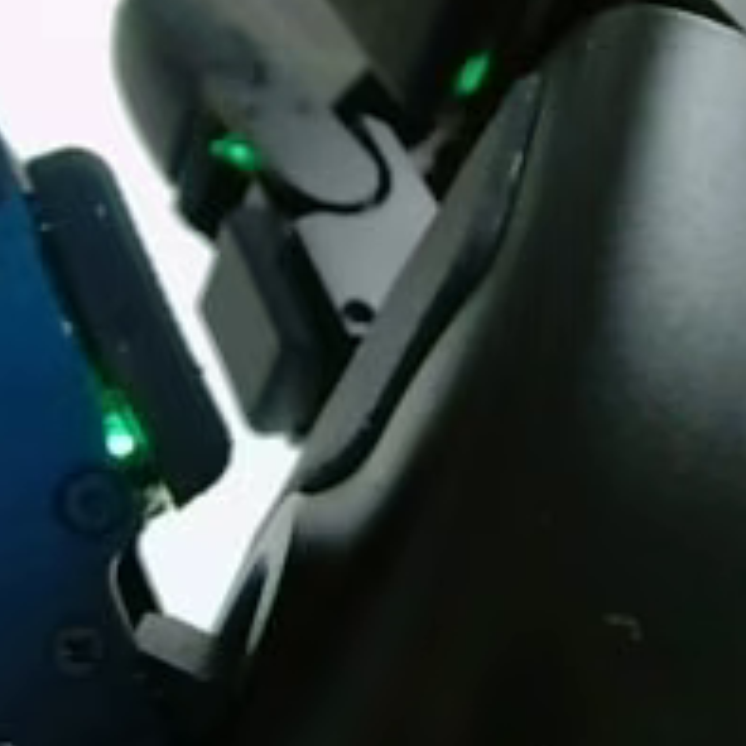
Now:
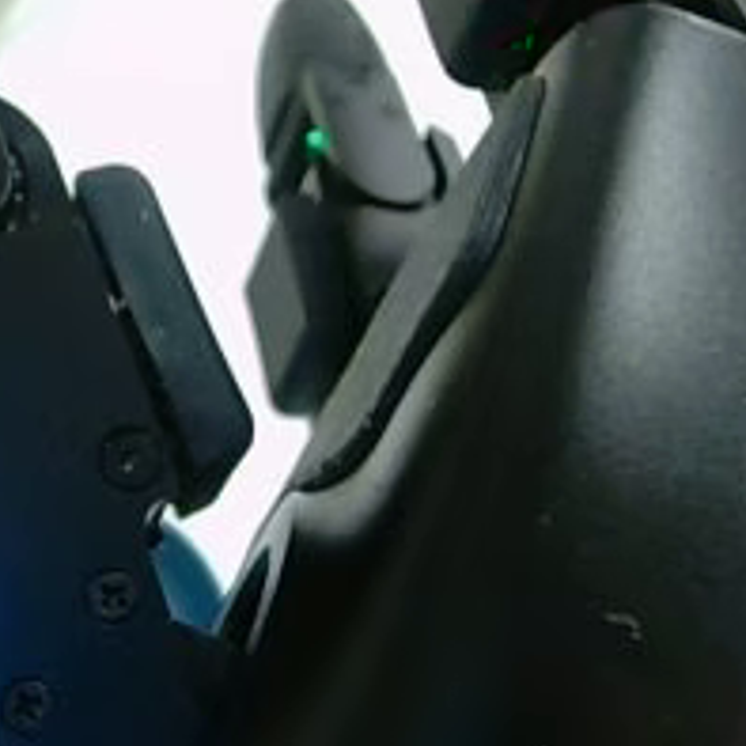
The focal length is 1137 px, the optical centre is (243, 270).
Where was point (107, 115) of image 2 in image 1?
out of view
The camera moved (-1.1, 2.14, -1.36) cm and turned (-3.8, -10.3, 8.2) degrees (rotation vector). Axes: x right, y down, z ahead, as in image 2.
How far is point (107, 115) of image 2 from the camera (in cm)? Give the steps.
Same point in image 1: out of view, so can't triangulate
Depth by eye ~ 36.4 cm
